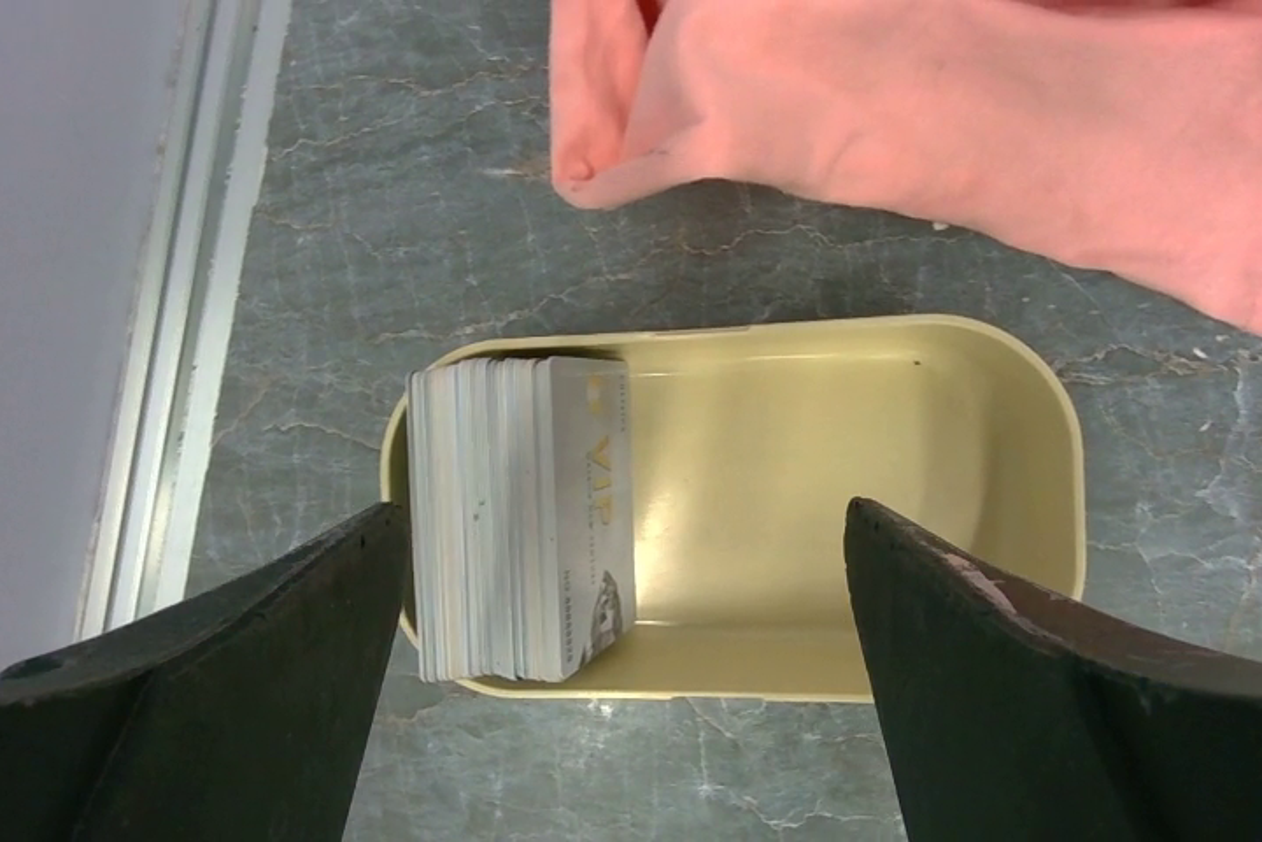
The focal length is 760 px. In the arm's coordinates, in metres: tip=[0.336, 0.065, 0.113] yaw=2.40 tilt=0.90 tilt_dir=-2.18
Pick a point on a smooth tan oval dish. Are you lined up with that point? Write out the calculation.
Smooth tan oval dish: pixel (907, 411)
Where the gripper would land if it went straight down: (677, 483)
Offset right in the image: about 0.070 m
Offset up in the image: about 0.022 m
Image right, in the arm's axes = (cos(yaw), sin(yaw)) = (cos(2.40), sin(2.40)) = (-0.737, 0.675)
Image up, in the arm's axes = (-sin(yaw), cos(yaw)) = (-0.675, -0.737)
Move = offset right * image right + offset up * image up = 0.070 * (-0.737, 0.675) + 0.022 * (-0.675, -0.737) = (-0.066, 0.031) m
New position = tip + move = (0.336, 0.065) + (-0.066, 0.031) = (0.270, 0.096) m
Distance to move = sqrt((-0.066)^2 + 0.031^2) = 0.073 m
Lined up (within 0.02 m)? 0.073 >= 0.02, so no
